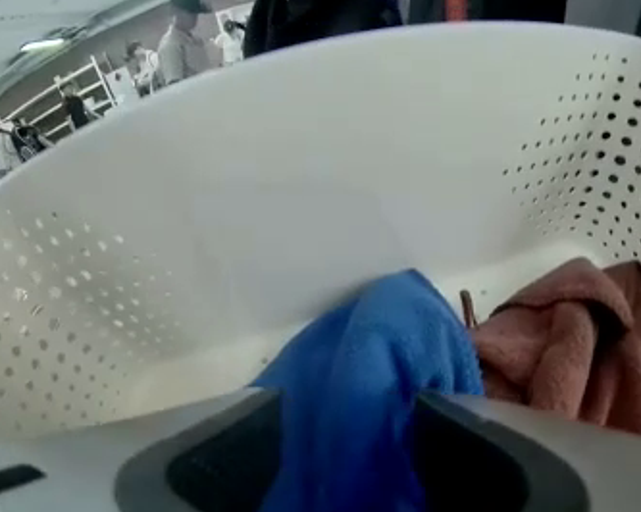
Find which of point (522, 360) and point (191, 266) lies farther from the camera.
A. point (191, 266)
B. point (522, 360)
A. point (191, 266)
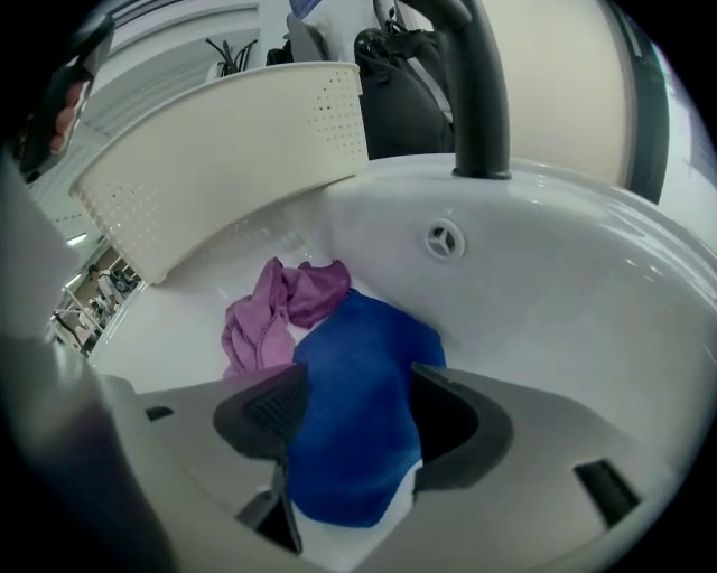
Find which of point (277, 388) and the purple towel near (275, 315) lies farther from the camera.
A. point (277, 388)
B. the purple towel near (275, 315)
B. the purple towel near (275, 315)
